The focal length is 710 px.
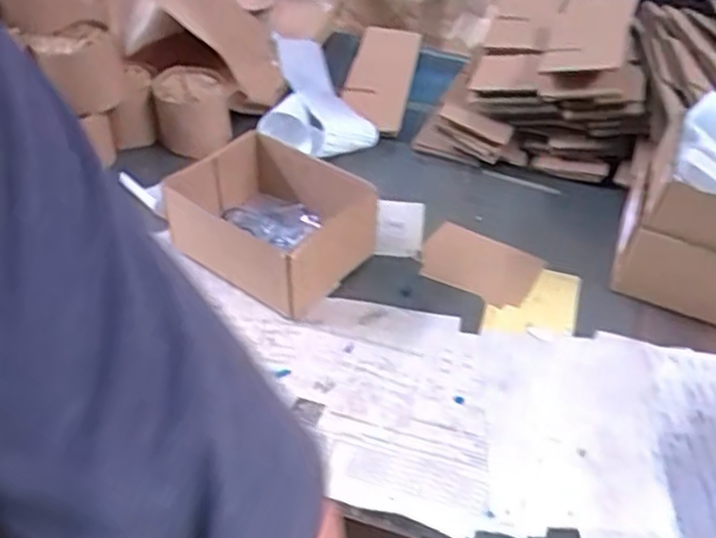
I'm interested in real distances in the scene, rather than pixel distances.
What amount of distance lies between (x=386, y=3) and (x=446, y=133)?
2.958 feet

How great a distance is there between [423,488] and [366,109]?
0.64 meters

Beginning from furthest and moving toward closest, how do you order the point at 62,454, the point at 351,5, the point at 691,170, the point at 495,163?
the point at 351,5 > the point at 495,163 > the point at 691,170 > the point at 62,454

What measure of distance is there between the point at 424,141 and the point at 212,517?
819 mm

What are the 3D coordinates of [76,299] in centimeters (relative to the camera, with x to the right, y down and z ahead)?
(-8.0, 0.9, 20.3)

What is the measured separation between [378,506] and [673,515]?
0.24m

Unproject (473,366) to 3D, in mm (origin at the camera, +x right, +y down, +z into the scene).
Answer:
(112, 94, 689)

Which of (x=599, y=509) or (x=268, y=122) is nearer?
(x=599, y=509)

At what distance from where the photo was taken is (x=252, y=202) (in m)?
0.85

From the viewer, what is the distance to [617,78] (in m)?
0.83

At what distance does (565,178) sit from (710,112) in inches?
8.15

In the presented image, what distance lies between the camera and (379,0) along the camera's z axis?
1.59m

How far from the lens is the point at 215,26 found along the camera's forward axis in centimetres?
106.0

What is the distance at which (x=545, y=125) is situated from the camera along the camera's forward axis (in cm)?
91.7

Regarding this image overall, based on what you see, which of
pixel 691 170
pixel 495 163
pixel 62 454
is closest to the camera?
pixel 62 454

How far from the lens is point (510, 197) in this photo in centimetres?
91.5

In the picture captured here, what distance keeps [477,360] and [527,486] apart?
13.5cm

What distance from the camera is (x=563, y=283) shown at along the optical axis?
78.4 cm

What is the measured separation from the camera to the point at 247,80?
3.486ft

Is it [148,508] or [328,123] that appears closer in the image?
[148,508]

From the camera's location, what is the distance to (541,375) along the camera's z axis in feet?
2.25

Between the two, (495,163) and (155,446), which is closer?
(155,446)

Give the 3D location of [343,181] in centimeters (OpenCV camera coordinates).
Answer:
(-1.6, -9.5, 76.9)
